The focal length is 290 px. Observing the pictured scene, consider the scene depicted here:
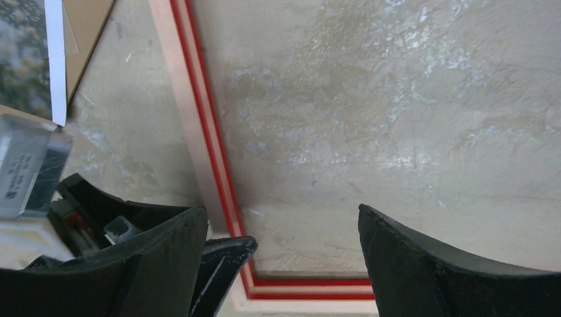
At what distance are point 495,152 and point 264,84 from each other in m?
0.186

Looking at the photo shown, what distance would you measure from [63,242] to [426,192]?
25.8 cm

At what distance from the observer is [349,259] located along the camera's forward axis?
27.8cm

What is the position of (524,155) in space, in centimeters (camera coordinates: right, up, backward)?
(18.1, 0.5, -21.5)

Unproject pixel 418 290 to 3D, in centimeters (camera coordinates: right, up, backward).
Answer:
(3.8, -3.7, -8.3)

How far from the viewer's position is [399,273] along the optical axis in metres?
0.095

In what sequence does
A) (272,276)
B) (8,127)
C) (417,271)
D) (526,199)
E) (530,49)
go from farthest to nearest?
(272,276), (526,199), (530,49), (8,127), (417,271)

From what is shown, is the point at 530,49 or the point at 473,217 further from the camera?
the point at 473,217

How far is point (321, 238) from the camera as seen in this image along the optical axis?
0.275m

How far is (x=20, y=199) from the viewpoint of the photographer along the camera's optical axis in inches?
5.37

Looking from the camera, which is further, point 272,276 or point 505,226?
point 272,276

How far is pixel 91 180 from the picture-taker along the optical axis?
0.300 m

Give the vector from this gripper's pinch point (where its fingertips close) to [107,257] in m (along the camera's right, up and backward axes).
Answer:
(-0.046, 0.000, 0.071)

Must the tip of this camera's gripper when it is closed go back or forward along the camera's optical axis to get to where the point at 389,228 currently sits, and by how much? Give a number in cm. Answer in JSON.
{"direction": "back", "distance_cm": 4.2}

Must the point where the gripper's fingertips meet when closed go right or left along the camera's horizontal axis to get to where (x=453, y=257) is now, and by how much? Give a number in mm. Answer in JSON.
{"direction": "right", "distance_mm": 48}

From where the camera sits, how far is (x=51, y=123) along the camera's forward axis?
0.910 ft

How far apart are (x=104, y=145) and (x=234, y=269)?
0.181m

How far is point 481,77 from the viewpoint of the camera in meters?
0.201

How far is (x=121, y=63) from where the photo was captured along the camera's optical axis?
0.804 ft

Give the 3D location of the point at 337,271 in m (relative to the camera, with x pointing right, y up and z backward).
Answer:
(0.051, -0.109, -0.286)

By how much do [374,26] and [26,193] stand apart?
22.8 centimetres

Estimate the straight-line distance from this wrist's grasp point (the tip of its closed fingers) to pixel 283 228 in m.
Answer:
0.136

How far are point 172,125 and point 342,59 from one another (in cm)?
15.7

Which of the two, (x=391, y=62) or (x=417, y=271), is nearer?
(x=417, y=271)

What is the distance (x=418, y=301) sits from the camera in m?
0.083

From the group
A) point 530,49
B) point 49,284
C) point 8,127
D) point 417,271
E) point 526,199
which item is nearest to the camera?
point 49,284

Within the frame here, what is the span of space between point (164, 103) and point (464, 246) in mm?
293
